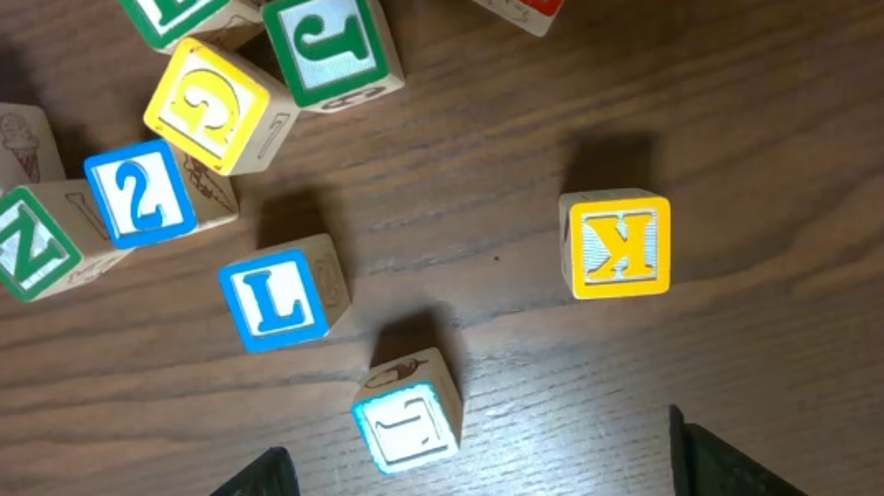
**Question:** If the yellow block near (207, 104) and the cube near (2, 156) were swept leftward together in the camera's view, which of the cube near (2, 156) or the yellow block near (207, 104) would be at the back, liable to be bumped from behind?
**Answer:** the yellow block

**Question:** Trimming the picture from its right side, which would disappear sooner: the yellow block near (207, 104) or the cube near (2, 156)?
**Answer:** the yellow block

